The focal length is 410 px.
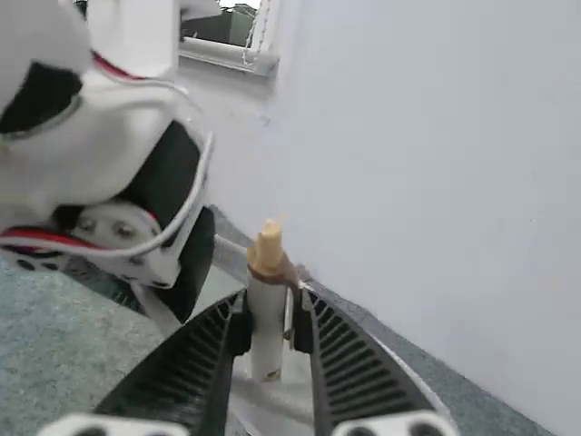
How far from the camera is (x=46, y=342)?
0.325 metres

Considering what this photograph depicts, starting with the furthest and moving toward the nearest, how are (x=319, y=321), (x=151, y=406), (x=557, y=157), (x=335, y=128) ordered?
1. (x=335, y=128)
2. (x=557, y=157)
3. (x=319, y=321)
4. (x=151, y=406)

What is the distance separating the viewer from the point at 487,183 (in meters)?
0.384

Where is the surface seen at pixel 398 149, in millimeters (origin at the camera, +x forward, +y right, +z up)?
(438, 108, 74)

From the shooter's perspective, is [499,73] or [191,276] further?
[499,73]

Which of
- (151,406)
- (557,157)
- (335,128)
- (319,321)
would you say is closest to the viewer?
(151,406)

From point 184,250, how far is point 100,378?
24.1 cm

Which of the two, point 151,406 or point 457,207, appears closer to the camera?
point 151,406

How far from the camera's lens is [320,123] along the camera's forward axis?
0.502 meters

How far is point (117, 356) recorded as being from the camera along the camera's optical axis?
1.077 ft

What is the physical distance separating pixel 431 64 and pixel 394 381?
1.262ft

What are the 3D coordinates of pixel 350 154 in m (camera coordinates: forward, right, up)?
(0.478, 0.061, 0.074)

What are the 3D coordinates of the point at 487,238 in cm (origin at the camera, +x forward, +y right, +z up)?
(39.0, 18.0, -1.9)

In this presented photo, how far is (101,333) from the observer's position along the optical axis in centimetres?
34.7

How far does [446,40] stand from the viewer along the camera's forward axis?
0.393 meters

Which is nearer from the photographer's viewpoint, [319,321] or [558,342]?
[319,321]

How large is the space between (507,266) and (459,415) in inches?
5.63

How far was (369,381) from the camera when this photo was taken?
8.8cm

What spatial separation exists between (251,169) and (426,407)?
1.747 ft

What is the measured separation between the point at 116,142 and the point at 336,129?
0.413 metres

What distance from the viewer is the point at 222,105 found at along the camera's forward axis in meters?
0.612

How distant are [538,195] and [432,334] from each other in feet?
0.579

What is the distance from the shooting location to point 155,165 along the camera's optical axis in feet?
0.332
